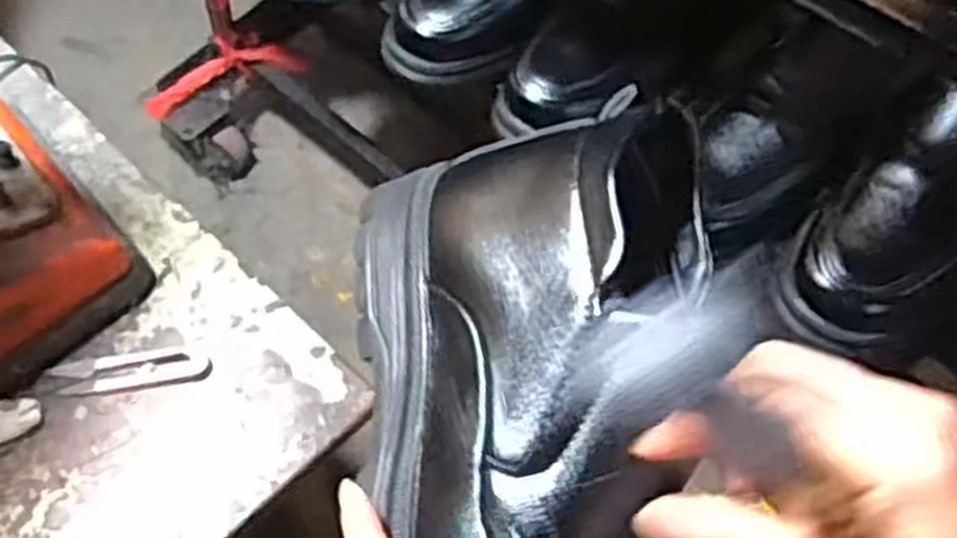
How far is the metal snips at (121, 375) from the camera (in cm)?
59.9
